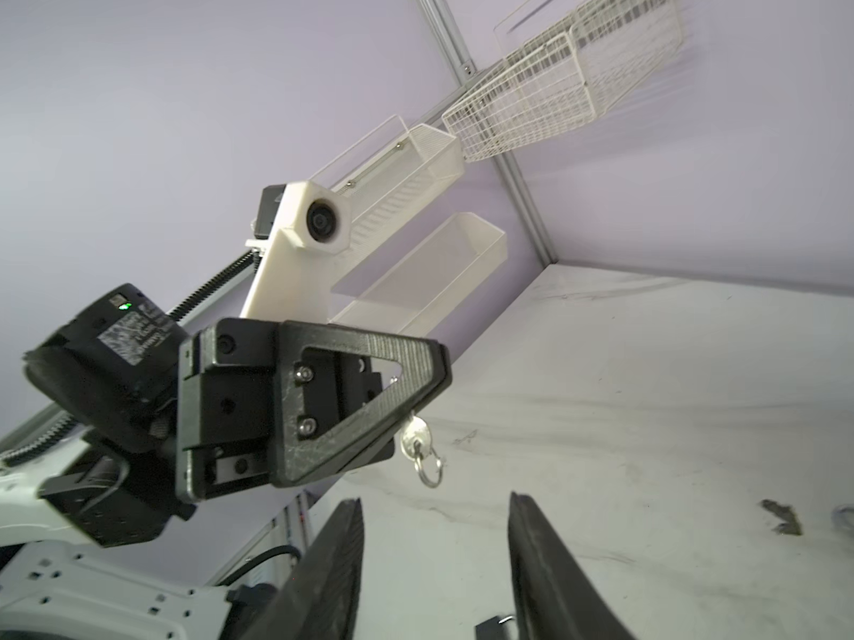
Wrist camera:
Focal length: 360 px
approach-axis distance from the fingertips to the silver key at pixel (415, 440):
4 cm
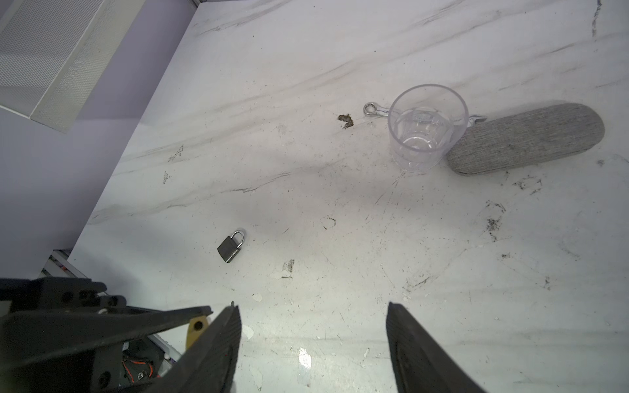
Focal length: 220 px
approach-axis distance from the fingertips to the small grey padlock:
23 cm
